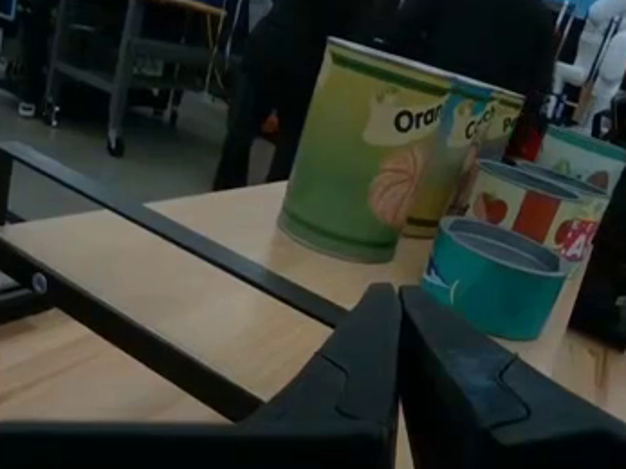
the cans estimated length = 98 millimeters
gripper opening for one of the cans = 64 millimeters
